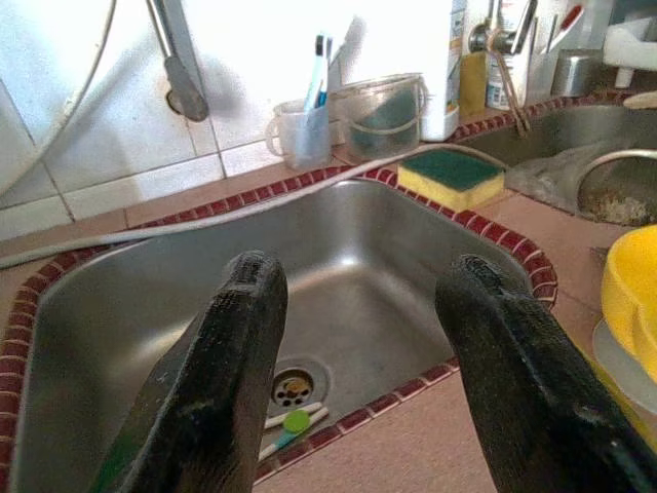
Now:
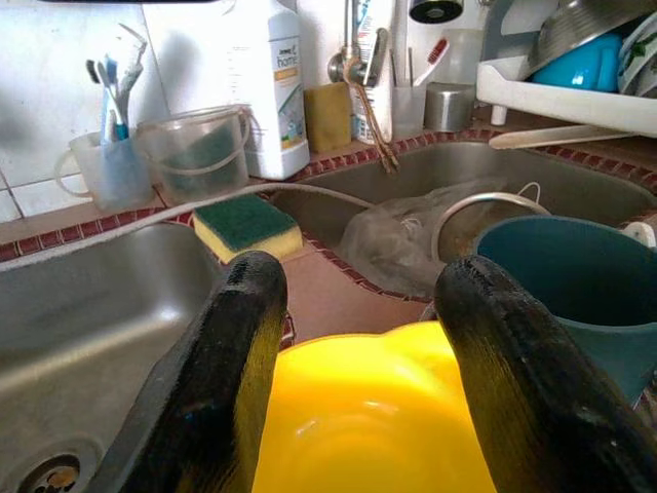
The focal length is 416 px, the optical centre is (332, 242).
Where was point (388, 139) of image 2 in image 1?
[522, 104]
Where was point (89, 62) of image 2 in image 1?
[319, 37]
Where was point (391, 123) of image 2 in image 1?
[526, 89]
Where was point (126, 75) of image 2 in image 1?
[338, 48]
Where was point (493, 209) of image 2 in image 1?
[624, 166]
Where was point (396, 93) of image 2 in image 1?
[531, 61]
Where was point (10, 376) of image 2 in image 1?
hidden
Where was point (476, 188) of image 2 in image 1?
[605, 148]
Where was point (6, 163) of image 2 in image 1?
[219, 130]
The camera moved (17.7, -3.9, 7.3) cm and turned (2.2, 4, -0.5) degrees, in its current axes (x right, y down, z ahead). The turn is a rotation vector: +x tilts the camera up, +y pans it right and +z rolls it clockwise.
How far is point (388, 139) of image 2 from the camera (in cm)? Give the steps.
Match in image 1: (522, 104)
Lens distortion: small
Without the rotation = (522, 104) rotated by (-2.2, -4, 0.5) degrees = (487, 127)
Shift in x = 487 - 388 = 99 px
Pixels from centre = 487 - 332 = 155 px
Depth = (focal length · move right - pixels from centre · move ahead) / shift = (416 · 17.7 - 155 · 7.3) / 99 = (7363.2 - 1131.5) / 99 = 6231.7 / 99 = 62.9 cm
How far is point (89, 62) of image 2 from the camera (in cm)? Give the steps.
Match in image 1: (319, 37)
Lens distortion: small
Without the rotation = (319, 37) rotated by (-2.2, -4, 0.5) degrees = (292, 55)
Shift in x = 292 - 89 = 203 px
Pixels from centre = 292 - 332 = -40 px
Depth = (focal length · move right - pixels from centre · move ahead) / shift = (416 · 17.7 - (-40) · 7.3) / 203 = (7363.2 - (-292)) / 203 = 7655.2 / 203 = 37.7 cm
